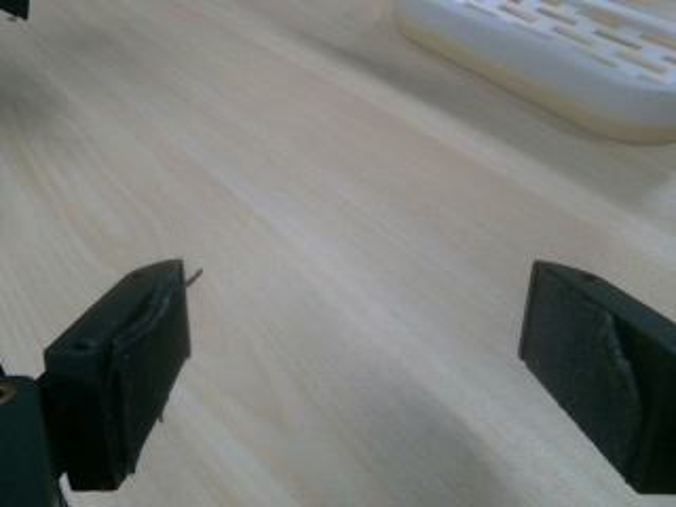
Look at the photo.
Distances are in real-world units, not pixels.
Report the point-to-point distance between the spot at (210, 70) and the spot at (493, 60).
about 0.149m
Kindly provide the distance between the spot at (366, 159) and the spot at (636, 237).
about 0.105m
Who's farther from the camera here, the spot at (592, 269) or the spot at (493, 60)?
the spot at (493, 60)
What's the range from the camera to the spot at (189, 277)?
about 0.175m
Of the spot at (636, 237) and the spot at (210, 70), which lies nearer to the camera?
the spot at (636, 237)
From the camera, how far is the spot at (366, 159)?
about 0.202m
